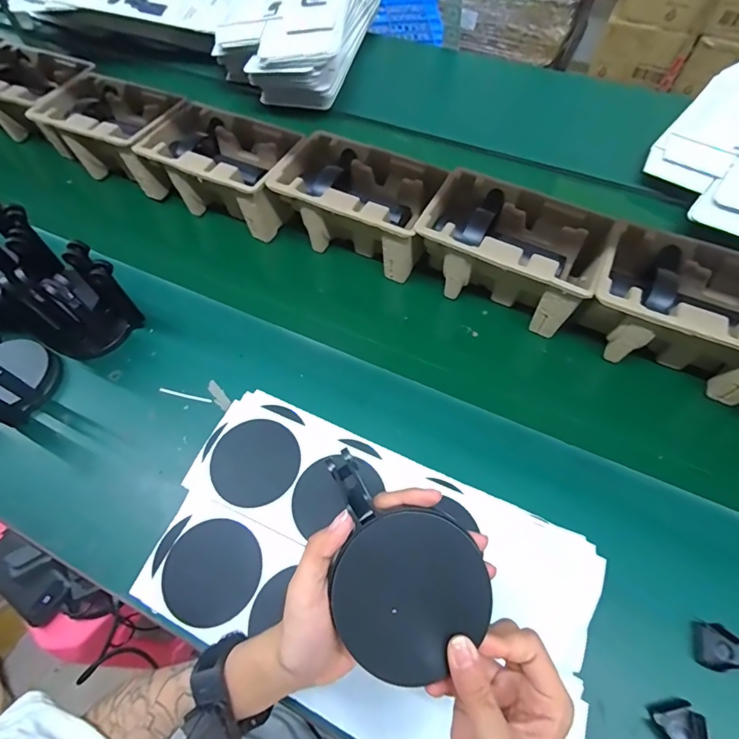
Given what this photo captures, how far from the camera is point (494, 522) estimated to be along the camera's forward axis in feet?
1.394

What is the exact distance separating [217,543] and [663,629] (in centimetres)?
43.5

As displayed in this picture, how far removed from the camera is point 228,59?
87.8cm

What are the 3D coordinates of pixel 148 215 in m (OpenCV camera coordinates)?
(-0.393, -0.274, 0.754)

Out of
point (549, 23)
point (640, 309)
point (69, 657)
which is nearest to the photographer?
point (640, 309)

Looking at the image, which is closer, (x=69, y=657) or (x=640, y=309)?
(x=640, y=309)

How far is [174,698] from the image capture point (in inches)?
12.11

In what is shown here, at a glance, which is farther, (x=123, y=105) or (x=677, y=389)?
(x=123, y=105)

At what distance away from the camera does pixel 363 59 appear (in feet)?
3.282

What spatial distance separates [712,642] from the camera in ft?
1.263

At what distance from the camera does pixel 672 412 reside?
1.829ft

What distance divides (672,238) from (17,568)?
100.7 centimetres

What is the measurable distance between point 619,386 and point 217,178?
0.617 metres

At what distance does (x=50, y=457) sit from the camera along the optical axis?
1.658 feet

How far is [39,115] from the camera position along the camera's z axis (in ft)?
2.223

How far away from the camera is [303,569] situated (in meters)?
0.257

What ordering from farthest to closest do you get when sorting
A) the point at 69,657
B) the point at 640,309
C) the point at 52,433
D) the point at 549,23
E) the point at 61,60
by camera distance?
the point at 549,23
the point at 61,60
the point at 69,657
the point at 52,433
the point at 640,309

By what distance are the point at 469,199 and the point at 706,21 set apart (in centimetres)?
133.6

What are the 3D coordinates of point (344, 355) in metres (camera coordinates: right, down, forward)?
(-0.033, -0.018, 0.553)

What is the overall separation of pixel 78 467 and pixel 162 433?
0.339ft

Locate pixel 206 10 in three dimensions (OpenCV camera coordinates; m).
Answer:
(-0.373, -0.821, 0.969)

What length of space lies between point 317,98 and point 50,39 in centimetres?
83.7

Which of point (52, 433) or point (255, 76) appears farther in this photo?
point (255, 76)
